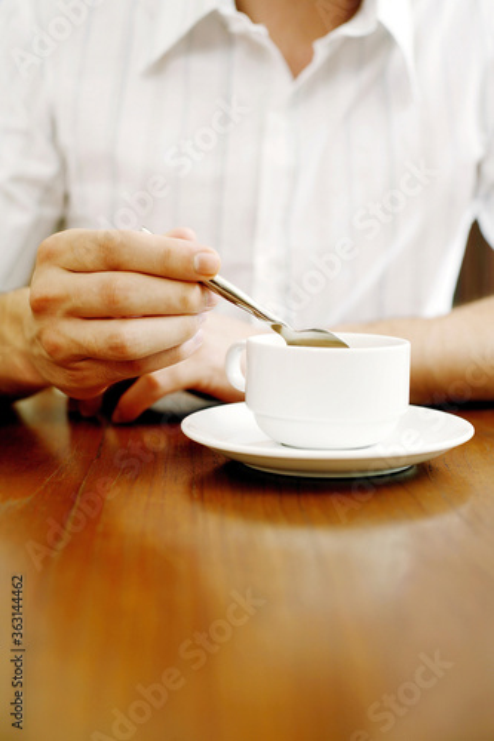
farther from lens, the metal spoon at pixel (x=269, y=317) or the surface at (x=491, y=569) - the metal spoon at pixel (x=269, y=317)
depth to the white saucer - 536 mm
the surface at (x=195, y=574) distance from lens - 465 mm
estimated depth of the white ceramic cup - 552 mm
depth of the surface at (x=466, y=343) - 783 mm
